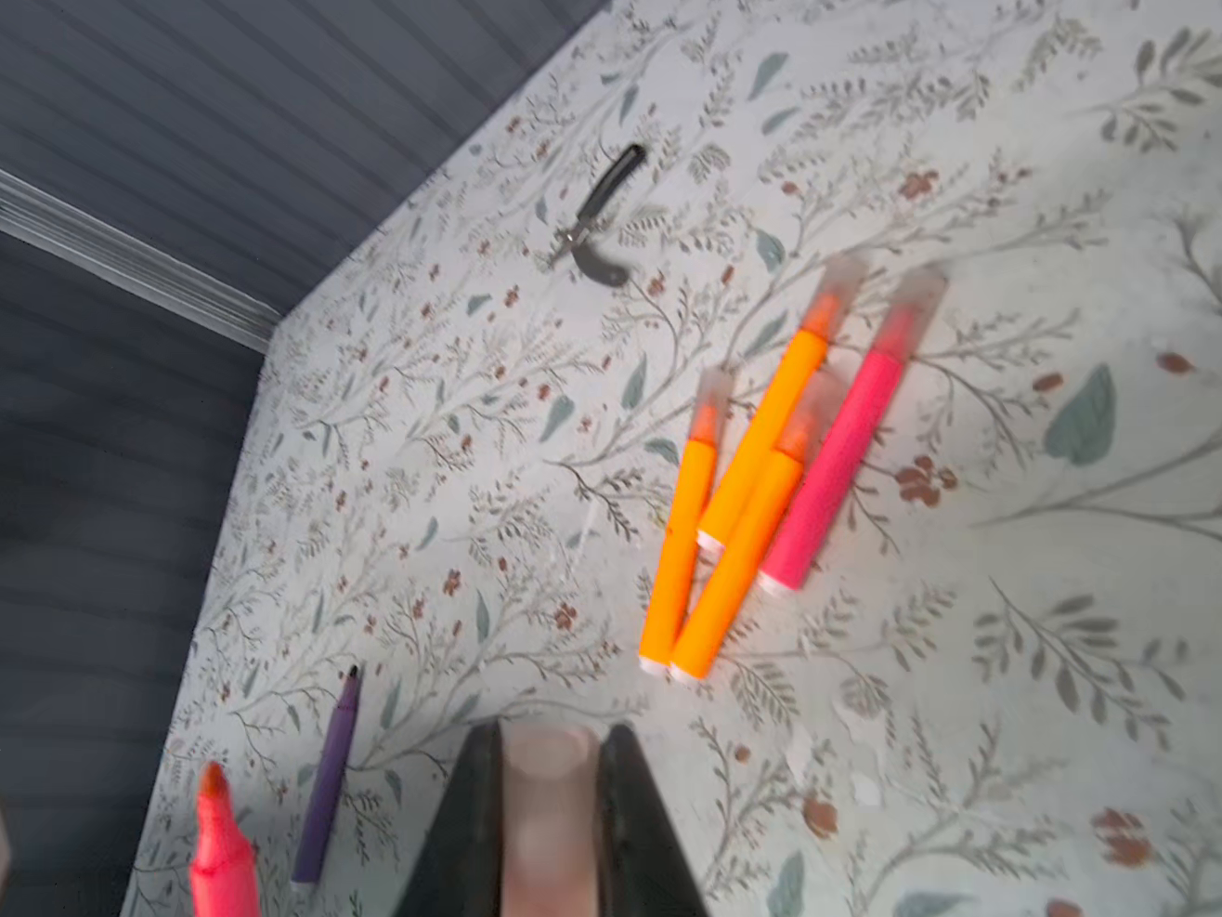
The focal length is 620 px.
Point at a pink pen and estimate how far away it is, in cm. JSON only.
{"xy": [819, 502], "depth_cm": 24.2}
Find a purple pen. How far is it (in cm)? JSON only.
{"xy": [323, 804], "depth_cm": 40.1}
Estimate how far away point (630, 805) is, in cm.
7.1
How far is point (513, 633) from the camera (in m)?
0.349
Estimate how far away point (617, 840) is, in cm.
6.6
